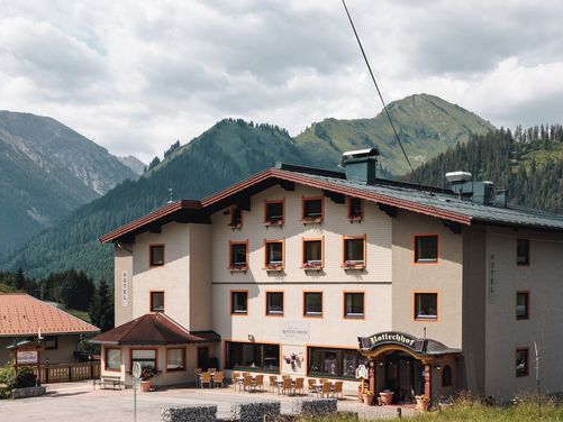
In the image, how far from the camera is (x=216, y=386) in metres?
40.9

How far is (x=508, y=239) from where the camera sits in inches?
1401

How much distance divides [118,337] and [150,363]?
2088 mm

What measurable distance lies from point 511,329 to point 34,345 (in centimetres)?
2286

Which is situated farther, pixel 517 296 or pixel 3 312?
pixel 3 312

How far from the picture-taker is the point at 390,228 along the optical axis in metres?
35.8

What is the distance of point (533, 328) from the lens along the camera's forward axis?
36394mm

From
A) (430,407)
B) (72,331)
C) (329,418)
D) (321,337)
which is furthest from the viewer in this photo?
(72,331)

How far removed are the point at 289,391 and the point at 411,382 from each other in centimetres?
605

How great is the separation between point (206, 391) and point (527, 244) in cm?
1705

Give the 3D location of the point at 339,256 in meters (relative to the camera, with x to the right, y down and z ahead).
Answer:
(2.79, 2.17, 37.79)

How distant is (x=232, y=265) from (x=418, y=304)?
1158 cm

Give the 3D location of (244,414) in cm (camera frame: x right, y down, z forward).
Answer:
(-125, 688, 2680)

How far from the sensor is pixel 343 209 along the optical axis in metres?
37.7

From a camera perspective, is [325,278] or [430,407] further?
[325,278]

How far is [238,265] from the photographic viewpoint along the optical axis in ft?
138

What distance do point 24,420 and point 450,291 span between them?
1756cm

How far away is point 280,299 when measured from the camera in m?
40.4

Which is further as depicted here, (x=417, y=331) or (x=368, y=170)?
(x=368, y=170)

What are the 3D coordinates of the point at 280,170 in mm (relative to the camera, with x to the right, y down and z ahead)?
(-54, -2052, 39731)

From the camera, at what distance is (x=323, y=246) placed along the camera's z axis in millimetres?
38463

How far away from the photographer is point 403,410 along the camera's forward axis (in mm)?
32142

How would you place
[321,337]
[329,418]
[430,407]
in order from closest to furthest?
1. [329,418]
2. [430,407]
3. [321,337]
